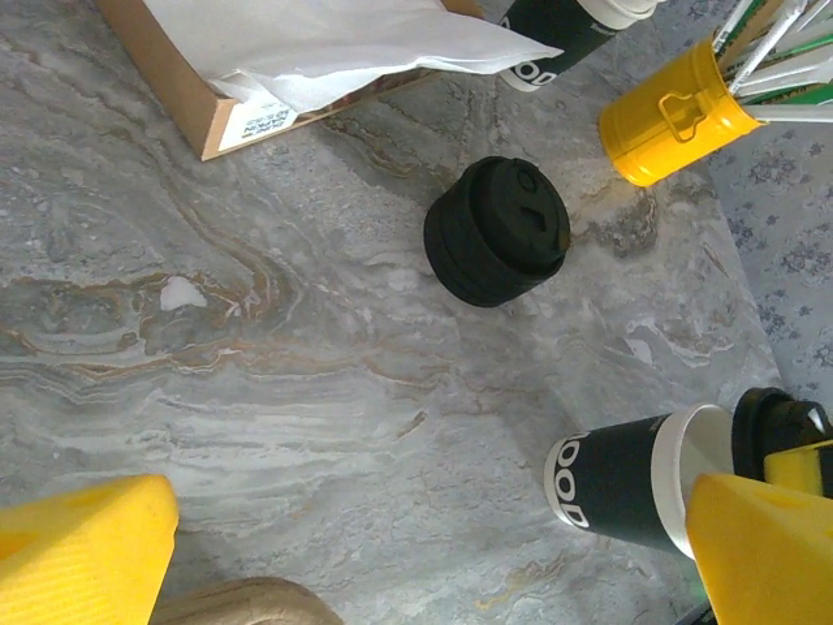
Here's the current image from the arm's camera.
If you had to move the black lid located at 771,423 by hand to line it up with the gripper, which sideways direction in the image would you move it? Answer: left
From the cup located at 617,481, in which camera directions and by how much does the black lid located at 771,423 lie? Left/right, up/down, forward/back please. Answer: 5.7 centimetres right, 4.3 centimetres up, 4.7 centimetres back
